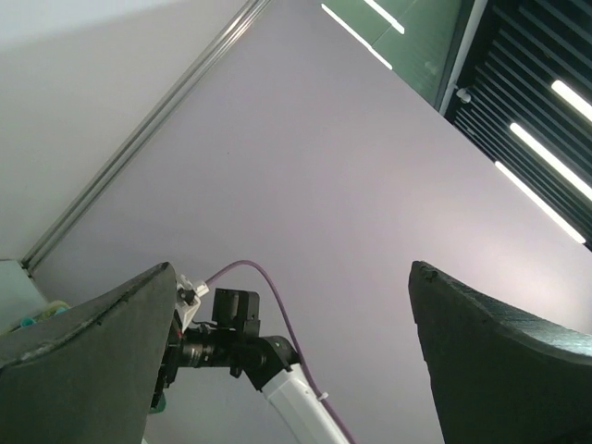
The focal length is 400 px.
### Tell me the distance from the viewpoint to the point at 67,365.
7.8 centimeters

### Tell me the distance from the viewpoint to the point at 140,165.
97.9 centimeters

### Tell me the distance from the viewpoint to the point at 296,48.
92.1 centimeters

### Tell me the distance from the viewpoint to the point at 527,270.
80.0 centimeters

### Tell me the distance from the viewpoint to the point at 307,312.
87.5 centimeters

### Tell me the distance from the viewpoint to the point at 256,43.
94.1 centimeters

